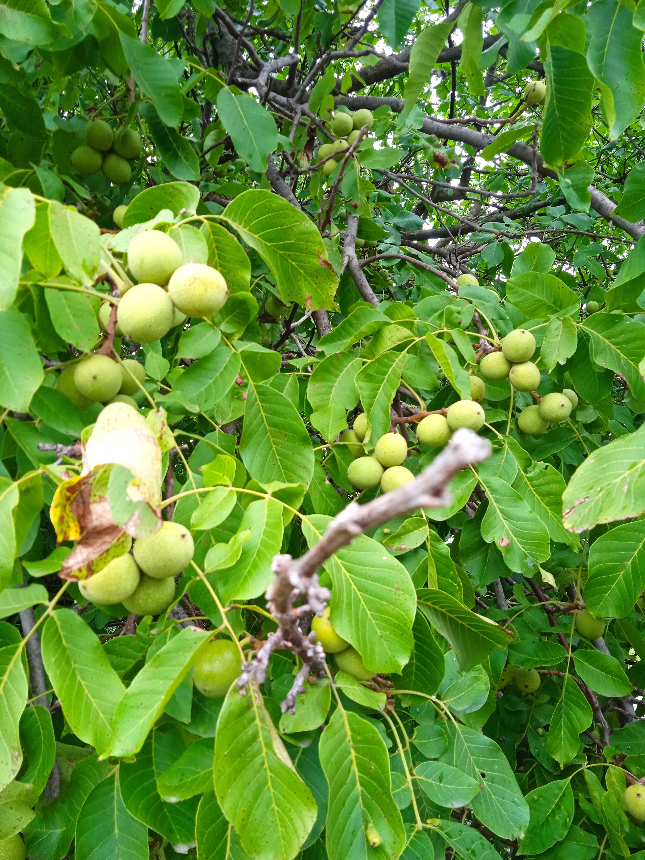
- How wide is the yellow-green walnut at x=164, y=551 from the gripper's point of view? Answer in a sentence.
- I'd say 1.9 in.
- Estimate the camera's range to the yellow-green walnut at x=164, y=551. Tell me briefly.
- About 22.8 in.
